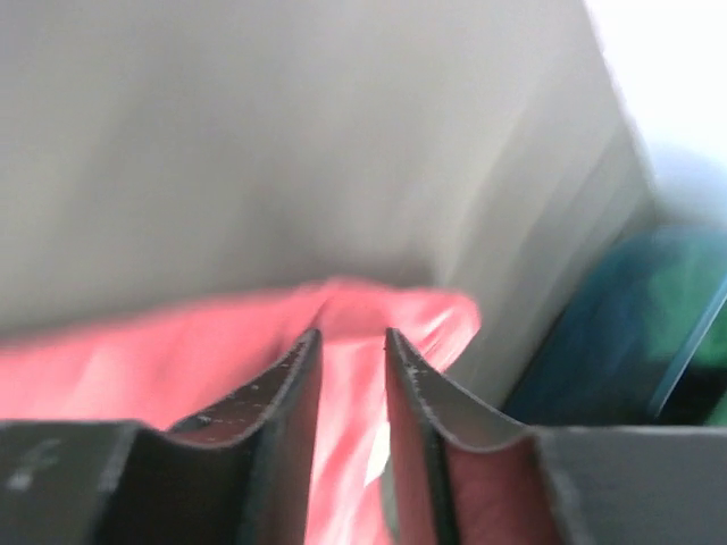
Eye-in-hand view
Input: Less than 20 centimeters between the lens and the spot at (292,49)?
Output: yep
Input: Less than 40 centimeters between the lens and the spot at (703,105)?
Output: yep
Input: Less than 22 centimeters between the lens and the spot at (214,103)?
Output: yep
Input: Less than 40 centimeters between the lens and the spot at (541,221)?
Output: yep
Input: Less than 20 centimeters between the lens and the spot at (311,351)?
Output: yep
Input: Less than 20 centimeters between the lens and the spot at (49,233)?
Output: yep
